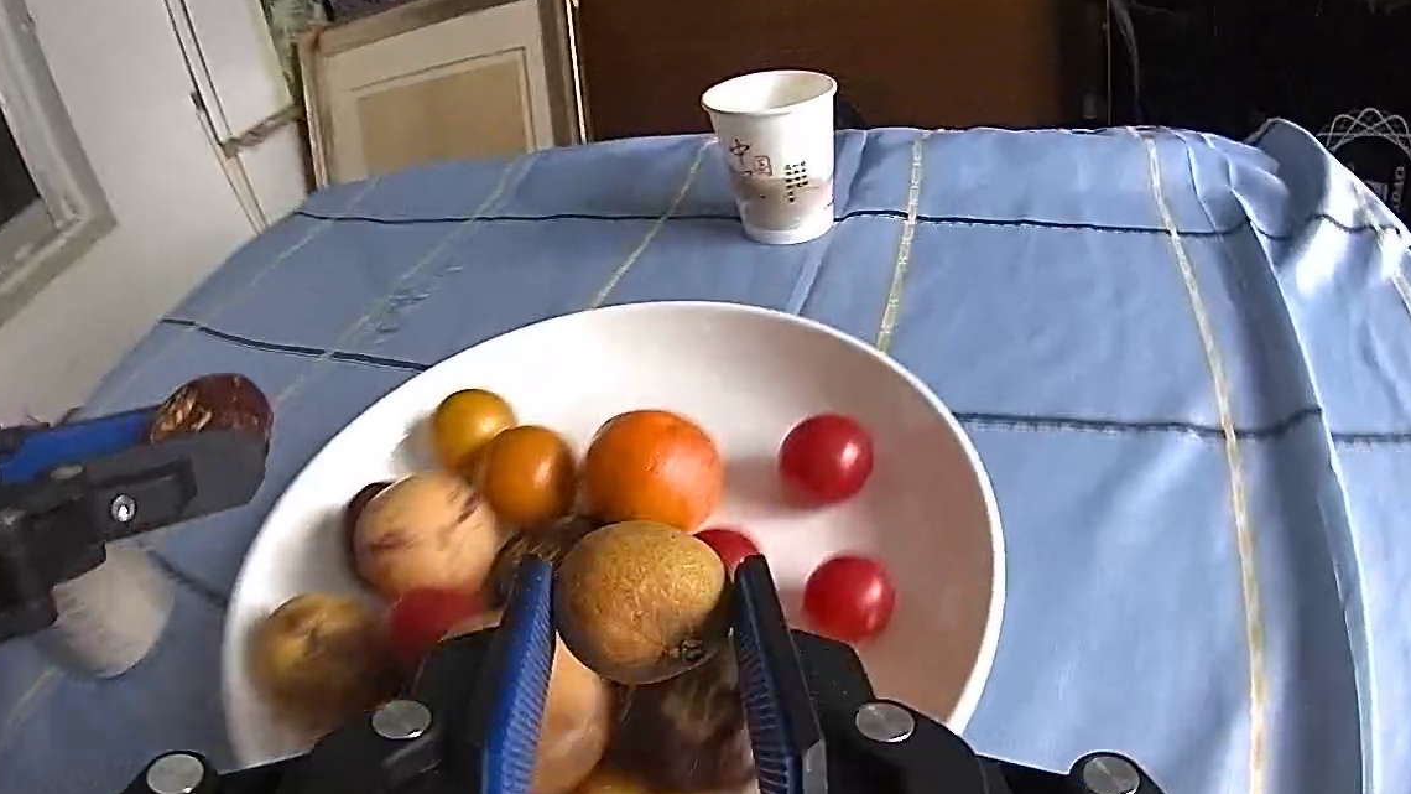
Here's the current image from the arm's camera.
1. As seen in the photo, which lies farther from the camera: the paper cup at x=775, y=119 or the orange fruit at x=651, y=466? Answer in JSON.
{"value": "paper cup"}
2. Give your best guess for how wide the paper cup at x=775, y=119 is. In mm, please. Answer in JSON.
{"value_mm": 58}
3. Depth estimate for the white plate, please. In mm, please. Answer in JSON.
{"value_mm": 308}
